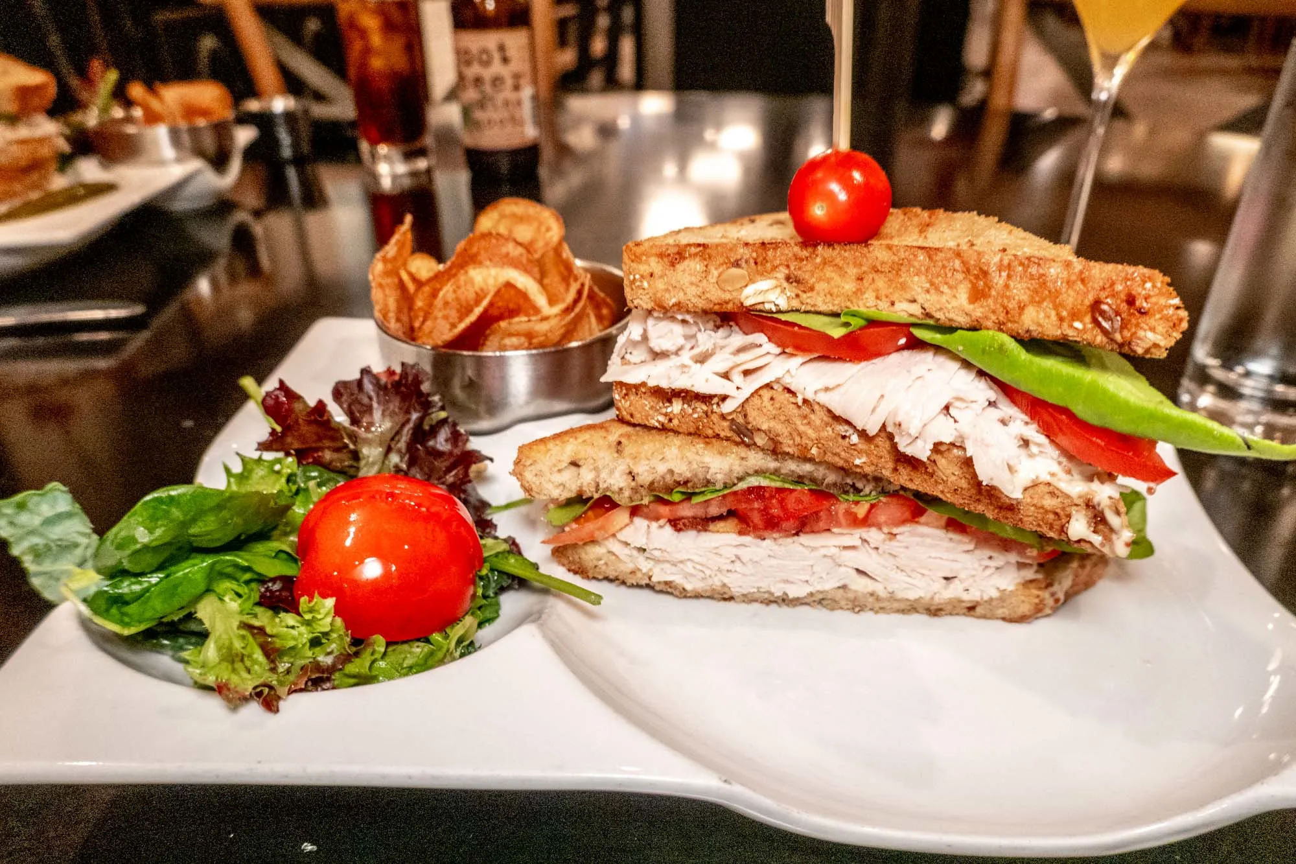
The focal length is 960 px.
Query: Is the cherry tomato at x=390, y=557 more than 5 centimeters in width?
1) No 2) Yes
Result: 1)
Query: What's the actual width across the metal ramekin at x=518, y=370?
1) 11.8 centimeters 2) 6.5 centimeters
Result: 2)
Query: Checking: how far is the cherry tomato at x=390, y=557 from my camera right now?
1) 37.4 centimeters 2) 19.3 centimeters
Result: 2)
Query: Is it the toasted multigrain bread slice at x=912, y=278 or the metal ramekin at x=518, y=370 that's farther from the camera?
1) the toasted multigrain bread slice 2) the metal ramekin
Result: 2)
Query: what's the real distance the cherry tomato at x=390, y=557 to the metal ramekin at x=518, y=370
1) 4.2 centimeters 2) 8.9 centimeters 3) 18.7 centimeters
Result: 2)
